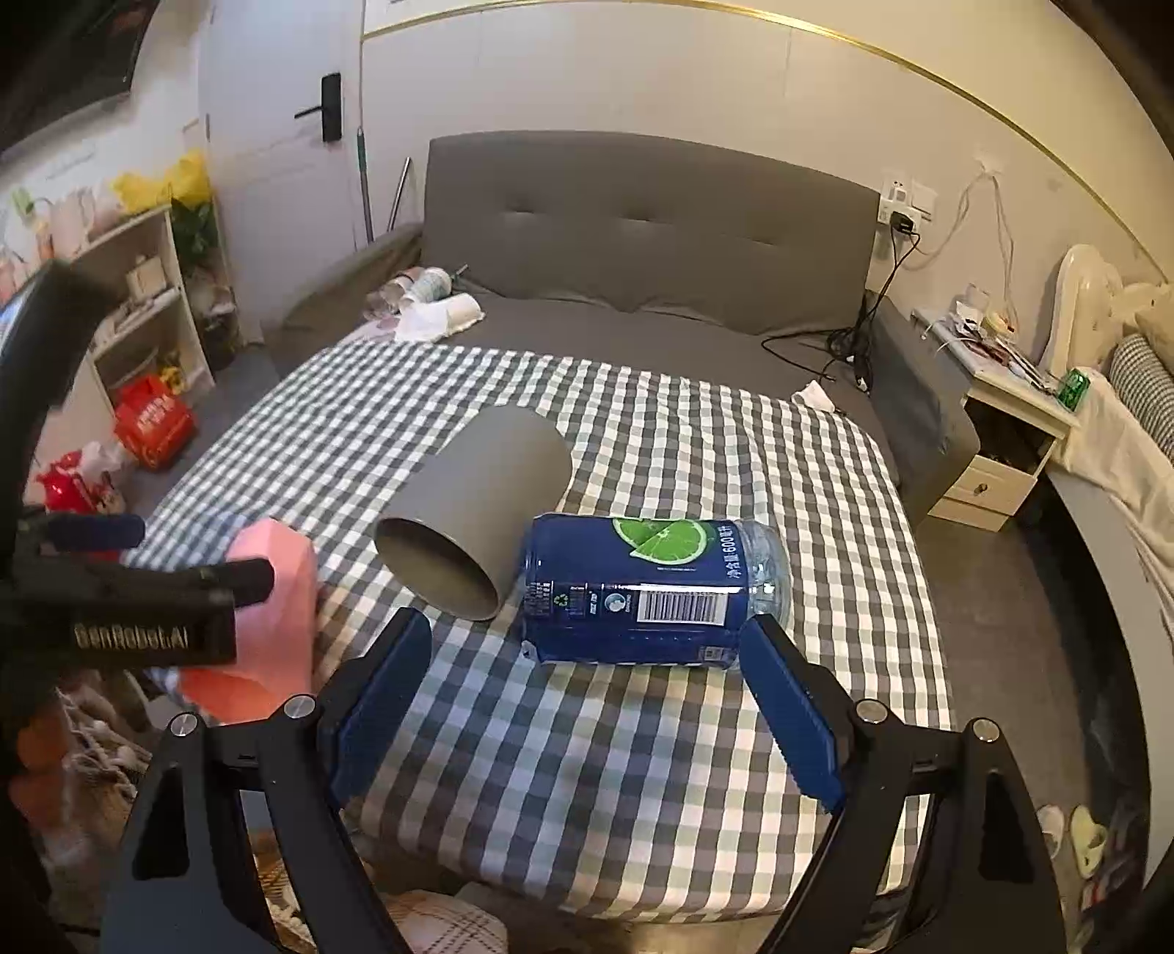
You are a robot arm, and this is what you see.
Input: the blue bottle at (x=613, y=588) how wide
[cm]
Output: Probably around 6.0 centimetres.
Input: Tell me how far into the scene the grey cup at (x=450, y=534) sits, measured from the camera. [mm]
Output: About 177 millimetres from the camera.
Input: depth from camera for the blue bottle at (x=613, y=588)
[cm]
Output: That's 16.9 centimetres.
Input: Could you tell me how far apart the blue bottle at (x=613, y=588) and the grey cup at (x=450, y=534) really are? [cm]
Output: Somewhere around 6.9 centimetres.
